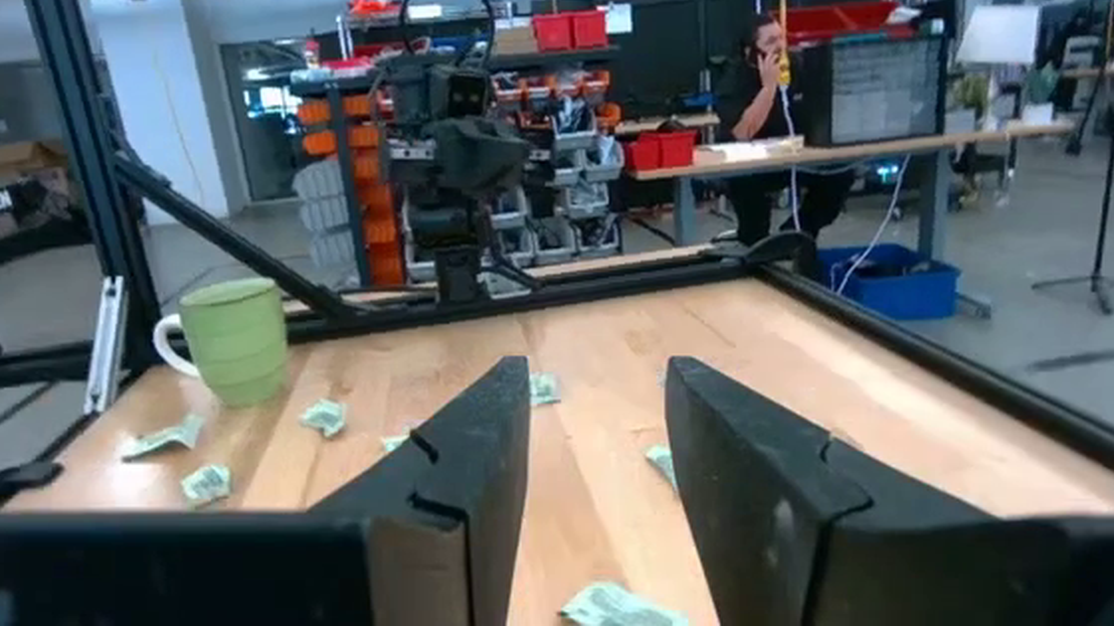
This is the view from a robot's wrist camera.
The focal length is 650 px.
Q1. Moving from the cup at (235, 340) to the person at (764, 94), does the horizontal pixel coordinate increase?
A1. Yes

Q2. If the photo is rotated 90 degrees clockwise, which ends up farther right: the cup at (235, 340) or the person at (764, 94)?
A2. The person

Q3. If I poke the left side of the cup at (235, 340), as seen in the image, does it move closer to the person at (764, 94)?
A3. Yes

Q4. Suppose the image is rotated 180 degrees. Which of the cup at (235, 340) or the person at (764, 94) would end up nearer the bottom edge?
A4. The person

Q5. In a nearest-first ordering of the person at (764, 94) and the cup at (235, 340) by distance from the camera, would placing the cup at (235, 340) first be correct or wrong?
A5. Correct

